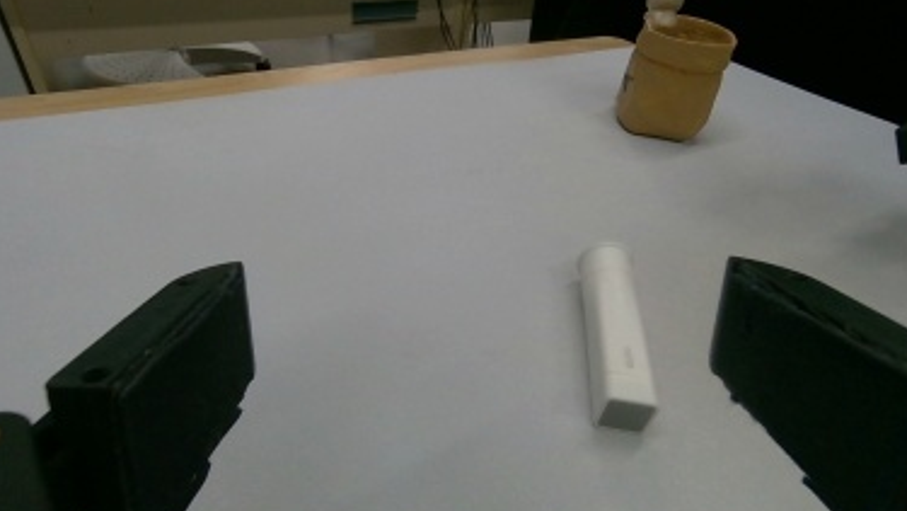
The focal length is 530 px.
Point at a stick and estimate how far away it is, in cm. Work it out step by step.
Position in the image: (617, 335)
Opposite edges: (587, 341), (644, 334)
Size in the image = √((644 − 587)² + (341 − 334)²) = 57 px
Real size ≈ 2.3 cm
Depth = focal length × real size / size in the image = 530 × 2.3 / 57 = 21.4 cm
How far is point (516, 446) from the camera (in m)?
0.19
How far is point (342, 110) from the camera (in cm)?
40.6
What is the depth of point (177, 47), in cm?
128.7
